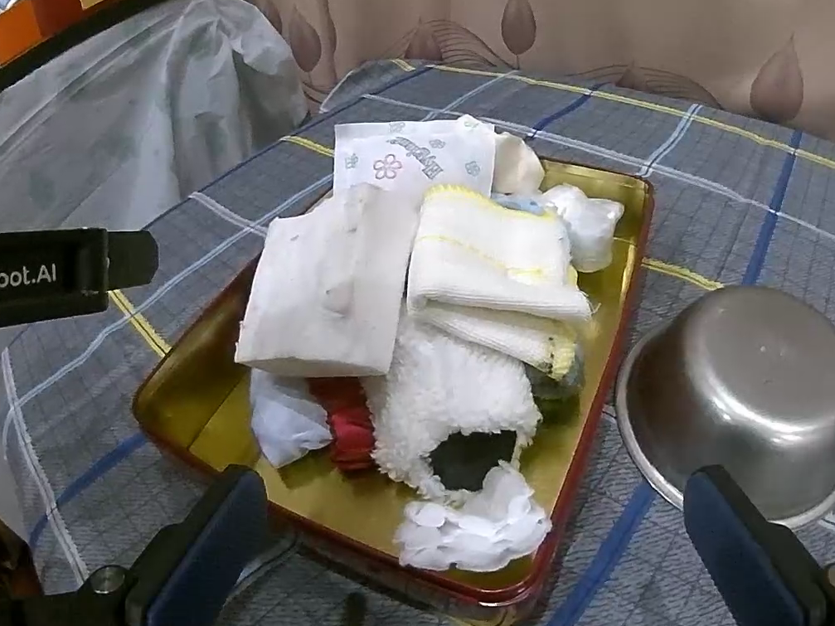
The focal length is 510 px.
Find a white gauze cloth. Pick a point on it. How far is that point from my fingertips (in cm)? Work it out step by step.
Where the fingertips would meet: at (479, 464), depth: about 12.9 cm
White gauze cloth: at (489, 271), depth: about 18.9 cm
Forward = object depth - fingertip depth = 18.9 - 12.9 = 6.0 cm
Right of the fingertips: about 0.4 cm
Down from the fingertips: about -5.6 cm
Distance = sqrt(forward^2 + right^2 + down^2) = sqrt(6.0^2 + 0.4^2 + (-5.6)^2) = 8.2 cm
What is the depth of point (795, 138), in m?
0.383
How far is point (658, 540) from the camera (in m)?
0.178
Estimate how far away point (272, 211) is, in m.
0.363
